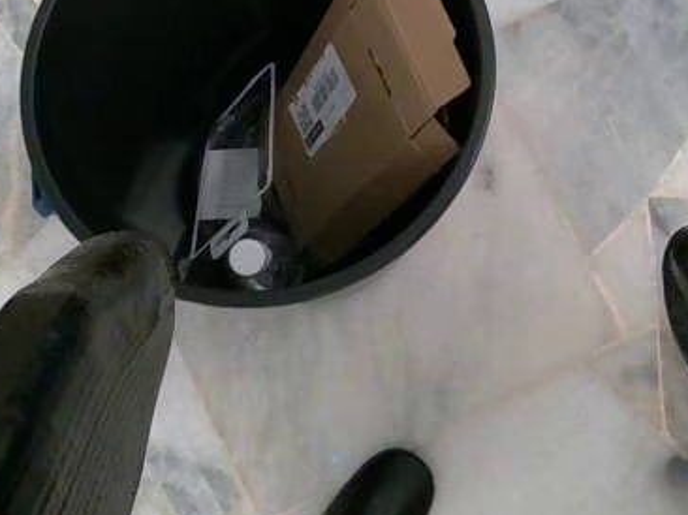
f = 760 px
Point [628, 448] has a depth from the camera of 27.3 inches.
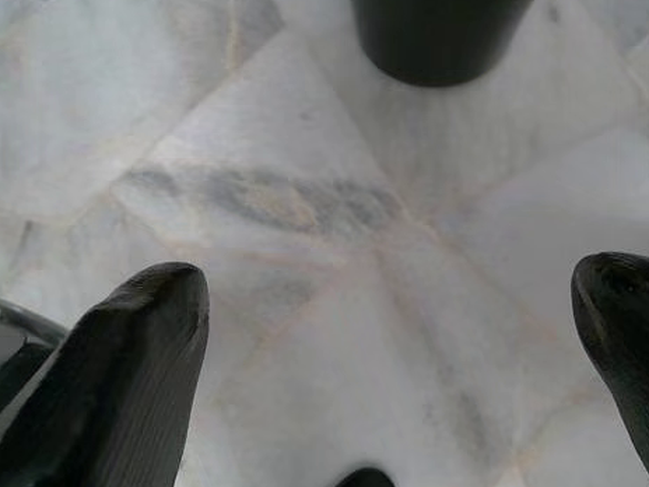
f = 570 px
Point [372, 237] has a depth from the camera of 29.6 inches.
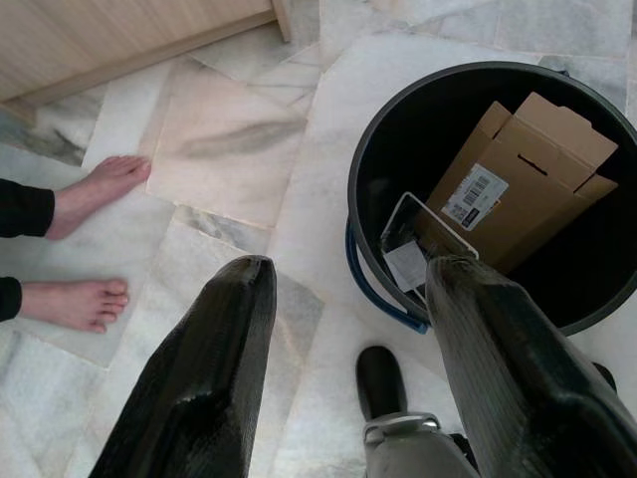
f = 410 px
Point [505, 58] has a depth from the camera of 29.6 inches.
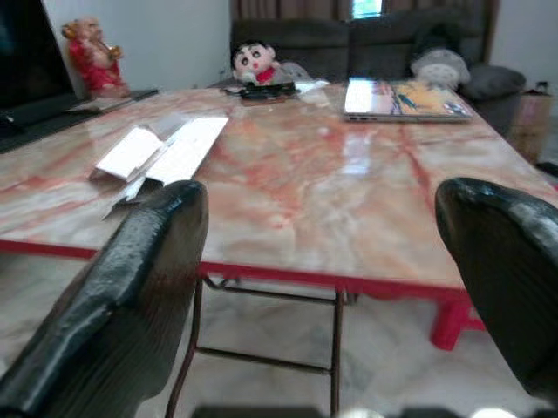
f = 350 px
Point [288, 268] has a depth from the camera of 12.3 inches.
